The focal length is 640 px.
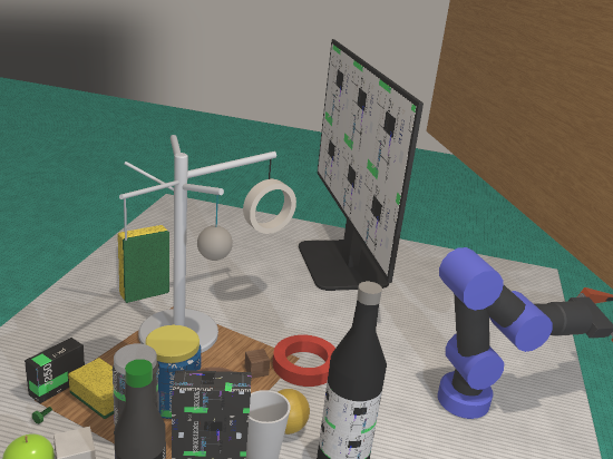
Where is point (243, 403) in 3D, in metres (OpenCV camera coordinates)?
(-0.076, 0.212, 0.785)

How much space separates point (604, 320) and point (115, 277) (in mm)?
940

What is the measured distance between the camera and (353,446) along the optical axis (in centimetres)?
87.4

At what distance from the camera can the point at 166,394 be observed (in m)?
0.962

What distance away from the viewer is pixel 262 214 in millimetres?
1693

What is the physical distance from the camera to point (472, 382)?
101.7 centimetres

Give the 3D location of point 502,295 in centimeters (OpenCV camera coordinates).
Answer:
(29.5, 10.0, 96.2)

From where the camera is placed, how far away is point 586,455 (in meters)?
1.000

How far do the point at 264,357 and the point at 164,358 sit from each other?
0.209 metres

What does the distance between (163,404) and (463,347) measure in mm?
472

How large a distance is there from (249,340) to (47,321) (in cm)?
36.9

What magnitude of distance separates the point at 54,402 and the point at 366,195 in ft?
2.230

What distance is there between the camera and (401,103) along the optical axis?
111.2 cm

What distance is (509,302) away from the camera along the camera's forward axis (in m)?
0.969

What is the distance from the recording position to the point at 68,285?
1.300 metres

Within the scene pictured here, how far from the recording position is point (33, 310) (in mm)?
1214

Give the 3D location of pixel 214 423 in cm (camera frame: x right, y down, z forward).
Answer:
(-11.3, 23.9, 79.5)

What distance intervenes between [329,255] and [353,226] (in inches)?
5.65
